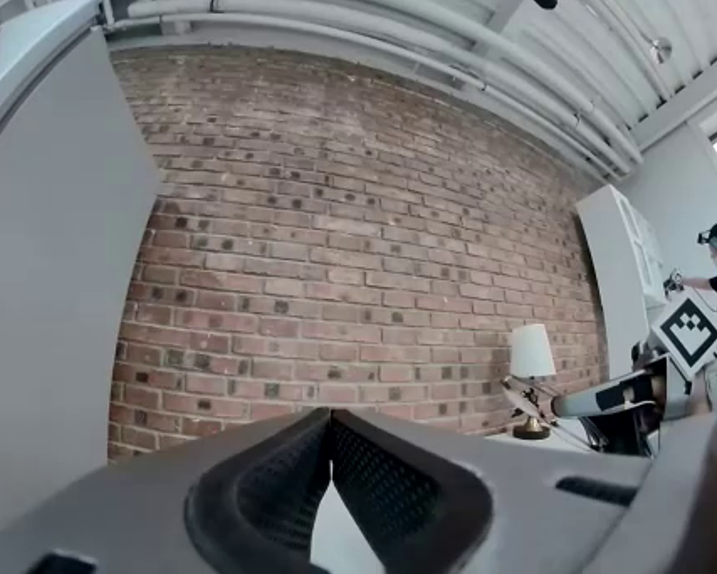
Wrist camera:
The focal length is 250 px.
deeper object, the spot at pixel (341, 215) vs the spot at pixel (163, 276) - the spot at pixel (341, 215)
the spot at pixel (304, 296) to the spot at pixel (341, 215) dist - 30.7 cm
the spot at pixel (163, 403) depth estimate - 51.0 cm
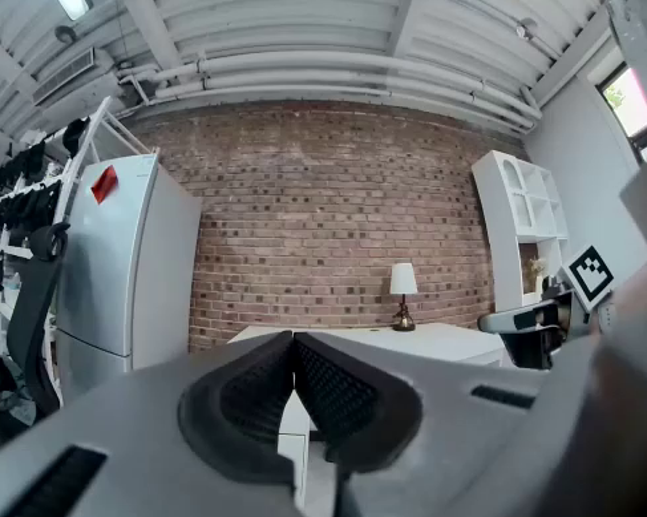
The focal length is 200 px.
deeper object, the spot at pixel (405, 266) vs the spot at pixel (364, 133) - the spot at pixel (364, 133)
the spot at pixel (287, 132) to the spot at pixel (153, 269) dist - 130.3 cm
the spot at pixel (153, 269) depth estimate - 67.3 cm
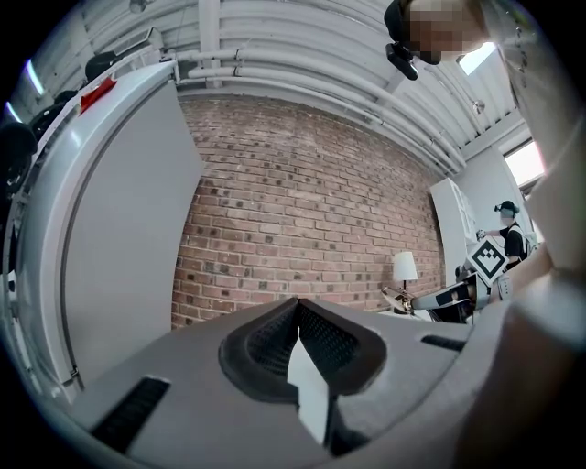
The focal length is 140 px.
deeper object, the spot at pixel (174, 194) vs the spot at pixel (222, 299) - the spot at pixel (222, 299)
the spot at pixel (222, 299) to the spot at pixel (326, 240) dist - 62.4 cm
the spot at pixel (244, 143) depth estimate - 80.9 cm
